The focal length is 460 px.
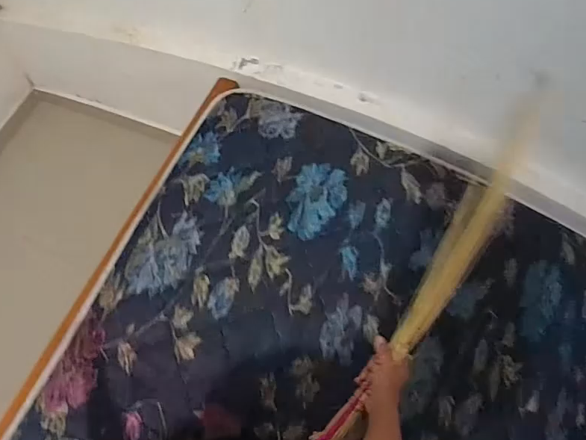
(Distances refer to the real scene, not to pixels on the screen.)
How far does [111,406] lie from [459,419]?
2.389ft

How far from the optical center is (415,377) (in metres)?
0.885

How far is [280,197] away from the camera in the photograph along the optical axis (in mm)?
1027

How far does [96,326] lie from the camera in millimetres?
885

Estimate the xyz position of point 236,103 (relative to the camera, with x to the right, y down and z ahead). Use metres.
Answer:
(-0.137, -0.297, 1.146)

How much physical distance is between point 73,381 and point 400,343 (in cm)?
64.9

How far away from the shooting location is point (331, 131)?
3.709 ft

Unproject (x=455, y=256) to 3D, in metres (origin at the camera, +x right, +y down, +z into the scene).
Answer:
(0.274, 0.057, 0.727)

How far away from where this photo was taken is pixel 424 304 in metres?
0.715

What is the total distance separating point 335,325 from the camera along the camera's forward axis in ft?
3.018

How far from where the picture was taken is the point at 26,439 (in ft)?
2.528

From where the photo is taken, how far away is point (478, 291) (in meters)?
0.968

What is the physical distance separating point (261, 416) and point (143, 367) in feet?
0.867

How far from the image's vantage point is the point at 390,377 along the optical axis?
2.205 ft

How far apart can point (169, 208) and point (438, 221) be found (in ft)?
2.012

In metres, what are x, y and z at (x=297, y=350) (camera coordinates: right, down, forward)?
(0.017, 0.259, 0.904)
